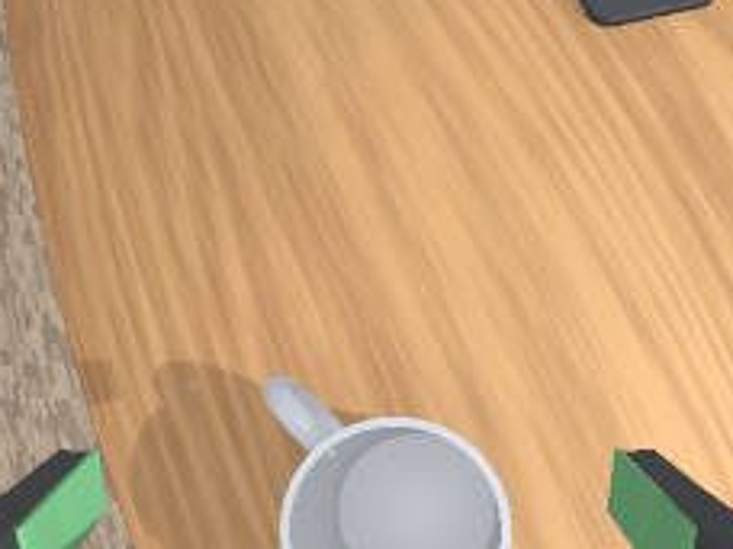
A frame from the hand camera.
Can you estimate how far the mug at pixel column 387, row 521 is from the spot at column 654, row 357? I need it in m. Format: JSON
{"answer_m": 0.135}

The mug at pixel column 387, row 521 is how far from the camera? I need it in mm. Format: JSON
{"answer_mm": 270}

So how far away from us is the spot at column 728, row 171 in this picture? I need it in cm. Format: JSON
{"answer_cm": 28.8}

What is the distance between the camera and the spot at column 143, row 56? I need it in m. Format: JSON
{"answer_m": 0.362}

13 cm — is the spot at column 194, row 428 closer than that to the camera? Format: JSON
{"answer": false}

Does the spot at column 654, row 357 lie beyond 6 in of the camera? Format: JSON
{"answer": true}

